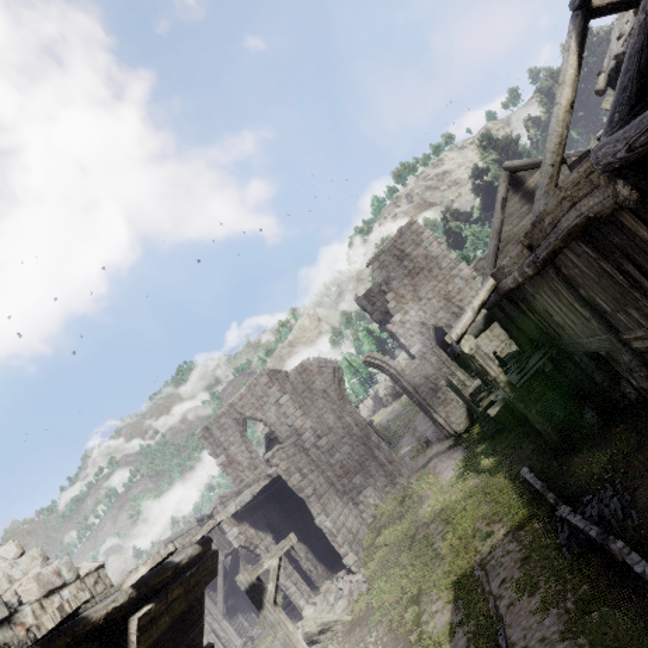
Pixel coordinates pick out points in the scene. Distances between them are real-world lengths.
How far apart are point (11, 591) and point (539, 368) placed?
14287mm

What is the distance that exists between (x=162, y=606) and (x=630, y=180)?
8.35 metres

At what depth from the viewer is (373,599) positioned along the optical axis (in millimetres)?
15894

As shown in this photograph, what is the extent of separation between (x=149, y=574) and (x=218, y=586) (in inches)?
1033

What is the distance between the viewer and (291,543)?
9.34m

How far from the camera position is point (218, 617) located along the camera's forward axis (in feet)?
92.4

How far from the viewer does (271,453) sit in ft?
71.8

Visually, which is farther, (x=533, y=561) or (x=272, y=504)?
(x=272, y=504)

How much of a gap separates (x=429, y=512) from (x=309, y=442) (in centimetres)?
949

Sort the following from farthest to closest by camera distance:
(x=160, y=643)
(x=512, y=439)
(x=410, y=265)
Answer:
(x=410, y=265) > (x=512, y=439) > (x=160, y=643)

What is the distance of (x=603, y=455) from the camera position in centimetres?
1106

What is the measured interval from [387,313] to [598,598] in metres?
25.1

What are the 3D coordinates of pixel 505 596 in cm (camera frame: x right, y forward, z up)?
(423, 1044, -632)

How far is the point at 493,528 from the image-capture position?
13514 mm

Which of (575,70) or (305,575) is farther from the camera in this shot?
(305,575)

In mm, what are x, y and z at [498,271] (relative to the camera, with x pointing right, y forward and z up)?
(5392, 13598, 1619)

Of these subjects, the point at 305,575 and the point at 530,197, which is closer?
the point at 530,197

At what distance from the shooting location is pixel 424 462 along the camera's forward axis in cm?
2575

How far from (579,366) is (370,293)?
66.1 ft

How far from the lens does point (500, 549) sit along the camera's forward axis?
40.2ft

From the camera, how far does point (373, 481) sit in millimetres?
25748

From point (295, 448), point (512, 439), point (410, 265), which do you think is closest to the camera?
point (512, 439)

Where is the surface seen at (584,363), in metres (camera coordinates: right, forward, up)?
(7.80, 13.20, -1.19)
